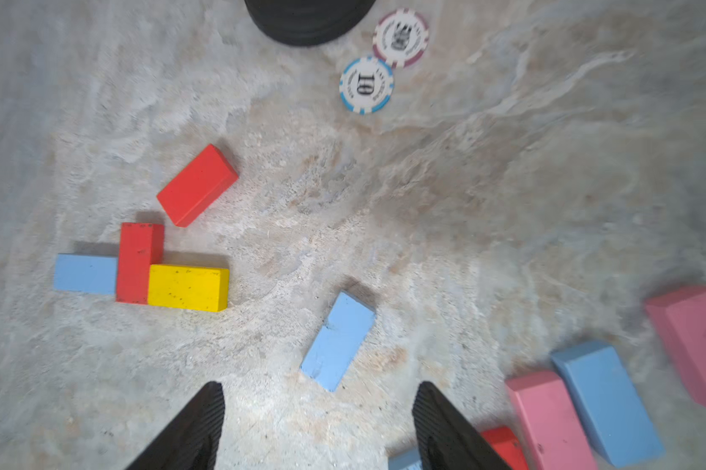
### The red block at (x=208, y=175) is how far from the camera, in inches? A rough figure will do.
9 in

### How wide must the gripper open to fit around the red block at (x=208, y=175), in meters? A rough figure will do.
0.03 m

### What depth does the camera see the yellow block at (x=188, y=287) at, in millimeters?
217 mm

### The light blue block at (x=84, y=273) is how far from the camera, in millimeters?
236 mm

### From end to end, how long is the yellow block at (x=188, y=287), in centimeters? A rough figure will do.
6 cm

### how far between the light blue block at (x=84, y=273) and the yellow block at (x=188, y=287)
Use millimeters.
97 mm

